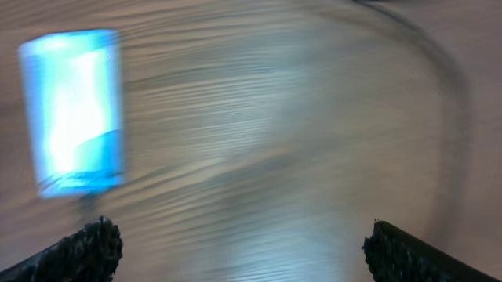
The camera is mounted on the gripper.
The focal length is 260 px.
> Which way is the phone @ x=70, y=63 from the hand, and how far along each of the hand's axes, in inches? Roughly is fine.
7 to the left, 1 up, 7 forward
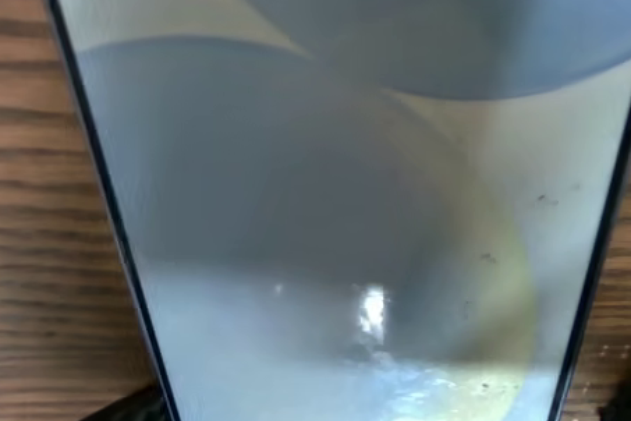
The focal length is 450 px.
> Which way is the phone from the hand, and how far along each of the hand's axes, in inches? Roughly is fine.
0 to the left, 2 up, 0 back
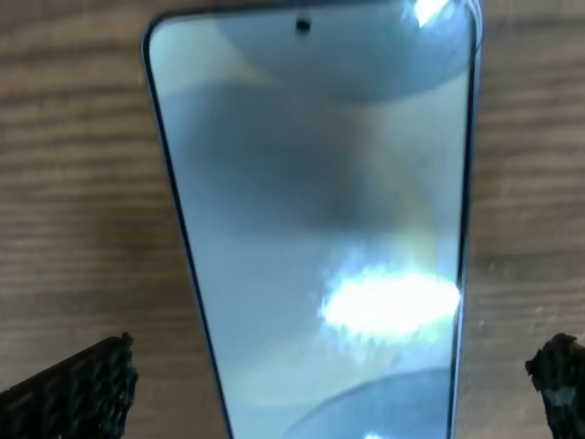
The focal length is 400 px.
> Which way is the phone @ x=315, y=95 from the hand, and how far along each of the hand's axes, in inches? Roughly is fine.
0 to the left, 2 up, 1 forward
